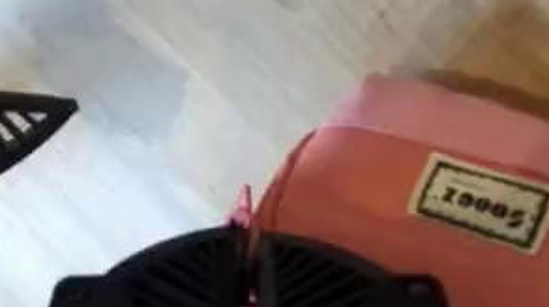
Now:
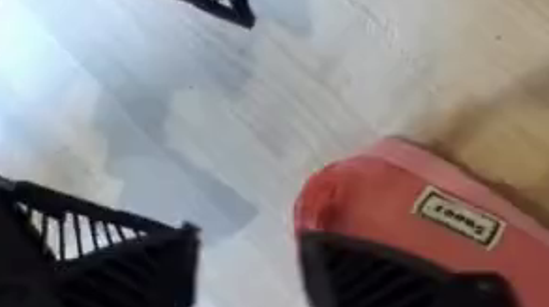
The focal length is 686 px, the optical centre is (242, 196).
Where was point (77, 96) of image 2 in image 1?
out of view
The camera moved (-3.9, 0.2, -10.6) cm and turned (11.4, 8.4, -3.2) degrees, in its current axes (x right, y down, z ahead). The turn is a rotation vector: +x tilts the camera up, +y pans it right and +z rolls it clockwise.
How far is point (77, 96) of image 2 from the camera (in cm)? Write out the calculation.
Match in image 1: out of view, so can't triangulate
Depth ≈ 41.4 cm
